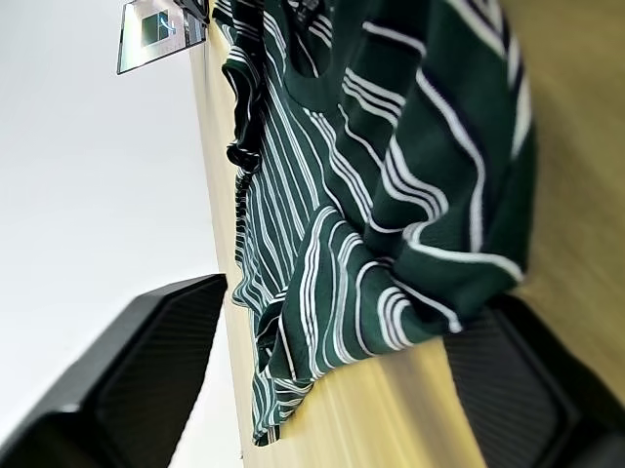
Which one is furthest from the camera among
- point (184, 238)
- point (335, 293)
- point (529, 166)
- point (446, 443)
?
point (184, 238)

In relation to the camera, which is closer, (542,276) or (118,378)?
(118,378)

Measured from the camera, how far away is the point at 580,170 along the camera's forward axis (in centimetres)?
6.6

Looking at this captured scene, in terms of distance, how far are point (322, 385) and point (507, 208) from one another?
0.17 meters

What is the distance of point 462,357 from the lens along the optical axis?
72 mm

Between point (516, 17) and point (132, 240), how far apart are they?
2.946 feet

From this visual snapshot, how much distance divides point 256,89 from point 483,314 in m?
0.29

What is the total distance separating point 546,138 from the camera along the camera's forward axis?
7.2 centimetres

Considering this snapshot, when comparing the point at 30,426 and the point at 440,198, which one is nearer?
the point at 30,426

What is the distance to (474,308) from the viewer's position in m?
0.07

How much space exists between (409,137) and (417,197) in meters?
0.02

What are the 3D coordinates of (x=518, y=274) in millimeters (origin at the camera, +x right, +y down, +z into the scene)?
(46, 5, 68)

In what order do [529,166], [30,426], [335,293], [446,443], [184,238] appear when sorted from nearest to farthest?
1. [30,426]
2. [529,166]
3. [446,443]
4. [335,293]
5. [184,238]

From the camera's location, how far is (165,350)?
65 mm

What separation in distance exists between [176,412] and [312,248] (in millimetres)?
105

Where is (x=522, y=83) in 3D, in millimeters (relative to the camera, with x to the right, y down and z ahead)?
(44, -36, 63)

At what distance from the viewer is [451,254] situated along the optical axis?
0.242 feet

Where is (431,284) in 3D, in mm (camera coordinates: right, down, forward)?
(30, 9, 79)

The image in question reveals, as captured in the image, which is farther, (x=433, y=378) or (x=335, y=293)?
(x=335, y=293)

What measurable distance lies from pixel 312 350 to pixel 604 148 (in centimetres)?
15.3

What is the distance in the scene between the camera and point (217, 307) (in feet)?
0.29

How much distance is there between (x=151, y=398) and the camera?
60 millimetres

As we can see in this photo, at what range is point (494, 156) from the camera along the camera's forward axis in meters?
0.07
